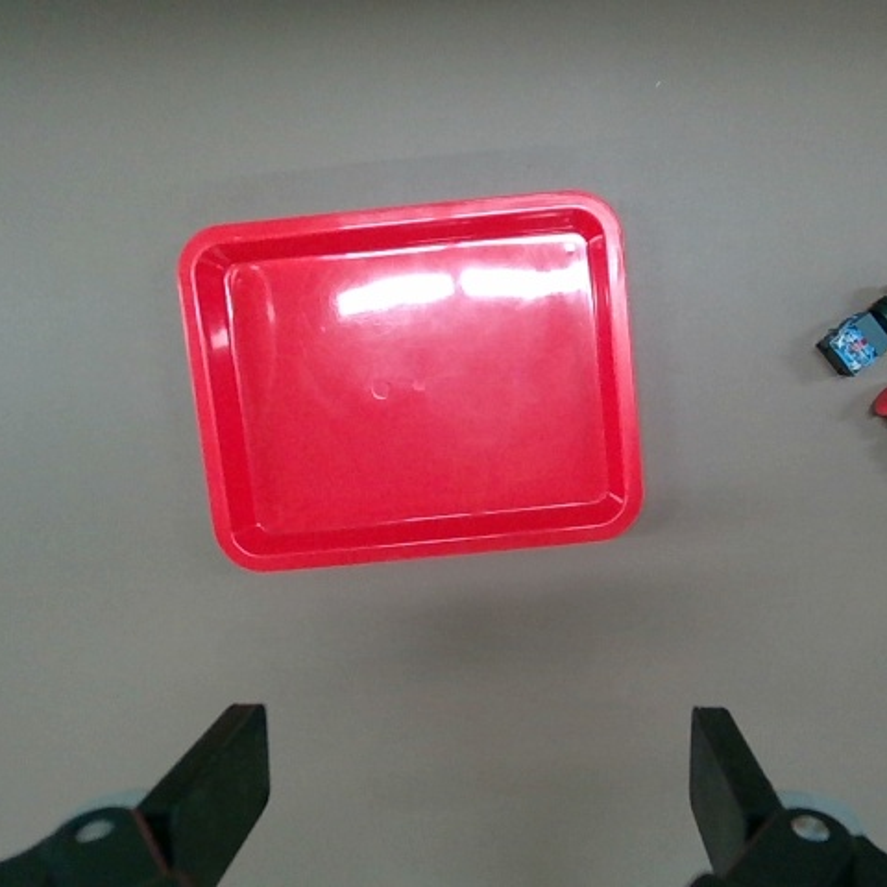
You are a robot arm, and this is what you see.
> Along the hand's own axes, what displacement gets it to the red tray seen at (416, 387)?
Left: 7.7 cm, then up: 7.7 cm, then forward: 41.0 cm
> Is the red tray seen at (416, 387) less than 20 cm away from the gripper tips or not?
No
